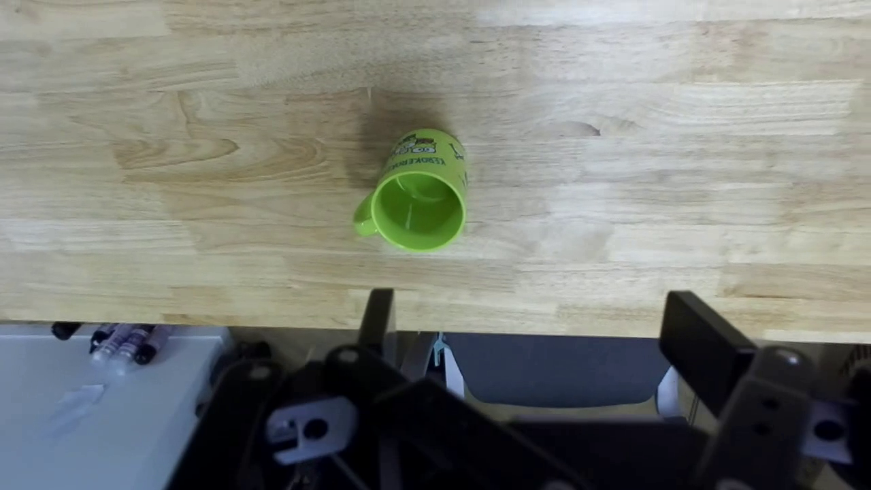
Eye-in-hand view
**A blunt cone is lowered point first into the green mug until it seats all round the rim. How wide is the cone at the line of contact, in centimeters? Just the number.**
8.0

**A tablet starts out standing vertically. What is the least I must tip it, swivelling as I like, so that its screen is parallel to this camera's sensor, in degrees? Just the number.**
54

